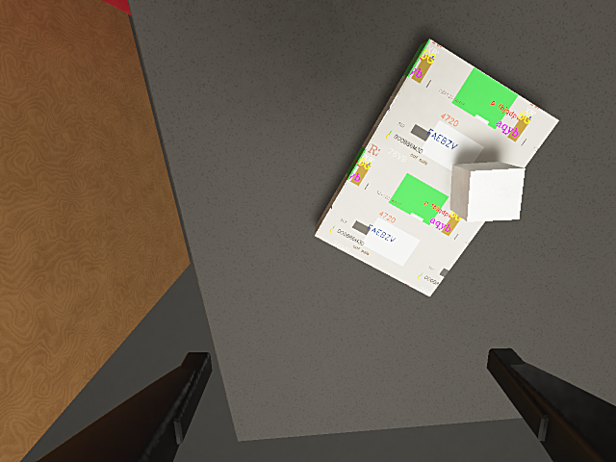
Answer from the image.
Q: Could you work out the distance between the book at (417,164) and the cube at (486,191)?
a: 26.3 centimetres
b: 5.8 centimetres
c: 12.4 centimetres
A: b
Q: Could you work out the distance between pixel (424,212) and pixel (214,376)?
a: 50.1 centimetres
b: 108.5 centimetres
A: b
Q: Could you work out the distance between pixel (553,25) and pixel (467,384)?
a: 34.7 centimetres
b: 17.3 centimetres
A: a
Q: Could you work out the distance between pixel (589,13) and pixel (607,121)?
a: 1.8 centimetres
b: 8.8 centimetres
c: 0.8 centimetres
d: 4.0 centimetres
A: b
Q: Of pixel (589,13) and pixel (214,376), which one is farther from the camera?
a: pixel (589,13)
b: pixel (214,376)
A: b
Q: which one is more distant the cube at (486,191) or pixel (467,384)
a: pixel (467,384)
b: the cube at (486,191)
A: a
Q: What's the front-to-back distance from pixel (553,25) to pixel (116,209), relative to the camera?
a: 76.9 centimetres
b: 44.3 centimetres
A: b
